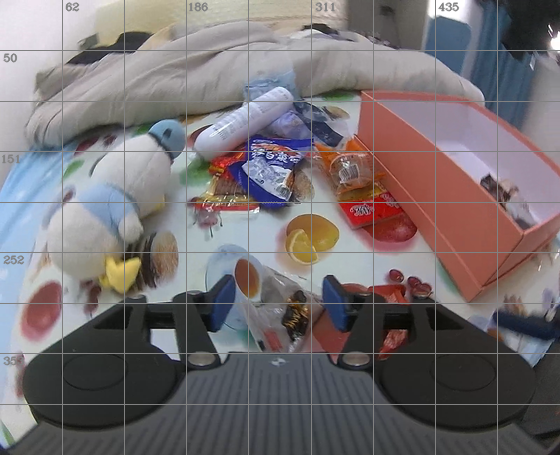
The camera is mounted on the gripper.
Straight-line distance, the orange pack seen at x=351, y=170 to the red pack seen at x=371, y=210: 62 millimetres.
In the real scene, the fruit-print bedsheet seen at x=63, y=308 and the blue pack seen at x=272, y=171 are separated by 355 millimetres, point to point.
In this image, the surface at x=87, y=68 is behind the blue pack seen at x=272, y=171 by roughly 293 millimetres.
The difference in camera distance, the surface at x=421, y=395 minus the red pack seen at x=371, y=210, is -310 millimetres.
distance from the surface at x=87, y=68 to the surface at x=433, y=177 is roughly 1128 millimetres
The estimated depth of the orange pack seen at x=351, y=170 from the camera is 345 millimetres.
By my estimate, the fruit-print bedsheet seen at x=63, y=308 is 240 millimetres from the camera.
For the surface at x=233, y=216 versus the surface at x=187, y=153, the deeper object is the surface at x=187, y=153.
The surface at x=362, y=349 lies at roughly 64 millimetres from the camera.
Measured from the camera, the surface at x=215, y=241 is 322 millimetres away.
